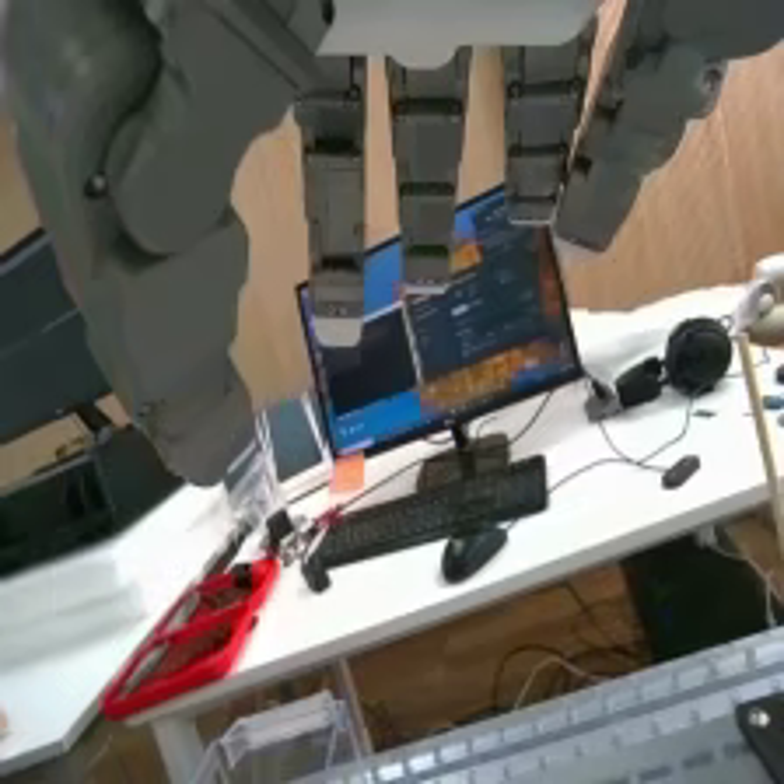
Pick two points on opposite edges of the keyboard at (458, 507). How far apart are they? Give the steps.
Actual size ≈ 42.3 cm
Edges: (319, 550), (543, 482)
Apparent size = √((543 - 319)² + (550 - 482)²) = 234 px
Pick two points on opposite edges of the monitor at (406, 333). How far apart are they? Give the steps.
Actual size ≈ 54.2 cm
Edges: (312, 369), (558, 276)
Apparent size = √((558 - 312)² + (369 - 276)²) = 263 px
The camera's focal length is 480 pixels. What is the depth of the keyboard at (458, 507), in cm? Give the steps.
Distance = focal length × actual size / apparent size = 480 × 42.3 / 234 = 86.8 cm
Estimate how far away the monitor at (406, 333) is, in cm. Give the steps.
Distance = focal length × actual size / apparent size = 480 × 54.2 / 263 = 98.9 cm
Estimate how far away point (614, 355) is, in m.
1.003
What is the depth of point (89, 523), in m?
1.001
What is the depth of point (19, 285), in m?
1.154
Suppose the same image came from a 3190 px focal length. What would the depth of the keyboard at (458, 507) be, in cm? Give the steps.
Distance = focal length × actual size / apparent size = 3190 × 42.3 / 234 = 576.7 cm
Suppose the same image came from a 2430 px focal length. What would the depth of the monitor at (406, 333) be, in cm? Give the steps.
Distance = focal length × actual size / apparent size = 2430 × 54.2 / 263 = 500.8 cm
